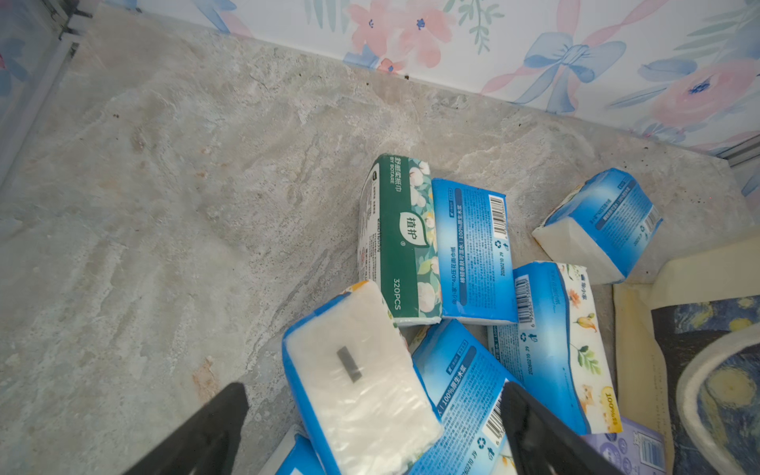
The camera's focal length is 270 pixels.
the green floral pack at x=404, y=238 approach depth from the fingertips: 136 millimetres.
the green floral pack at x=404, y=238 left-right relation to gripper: Right.
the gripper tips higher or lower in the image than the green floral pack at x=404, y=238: Lower.
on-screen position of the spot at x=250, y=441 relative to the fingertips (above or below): Below.
